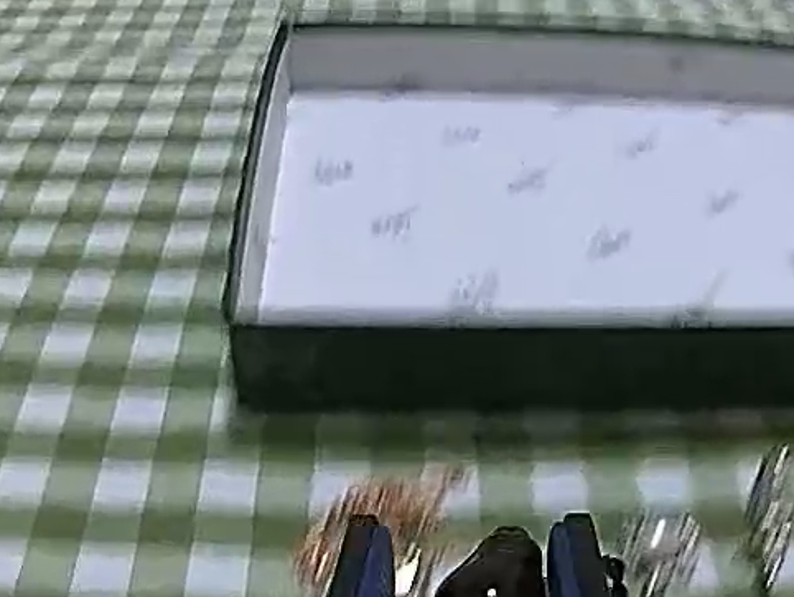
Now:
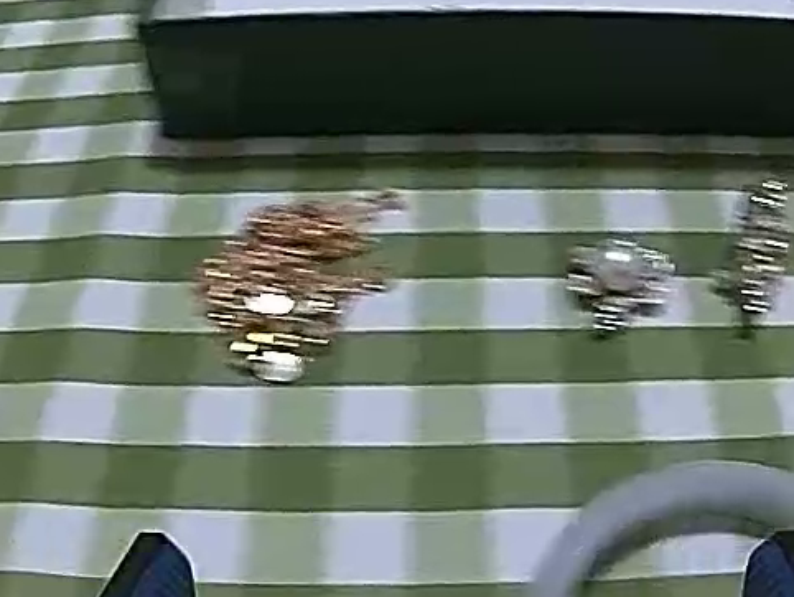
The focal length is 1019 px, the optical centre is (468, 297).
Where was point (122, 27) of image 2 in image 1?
[182, 288]
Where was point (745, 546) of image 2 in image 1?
out of view
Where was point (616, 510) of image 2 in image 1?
out of view
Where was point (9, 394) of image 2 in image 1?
out of view
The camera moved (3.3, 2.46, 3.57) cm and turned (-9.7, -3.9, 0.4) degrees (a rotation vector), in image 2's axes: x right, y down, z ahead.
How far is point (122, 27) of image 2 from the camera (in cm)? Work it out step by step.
In image 1: (182, 288)
Lens distortion: too large to triangulate
Depth by eye ≈ 28.7 cm
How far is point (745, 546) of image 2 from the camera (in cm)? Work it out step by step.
In image 1: out of view, so can't triangulate
Depth by eye ≈ 17.2 cm
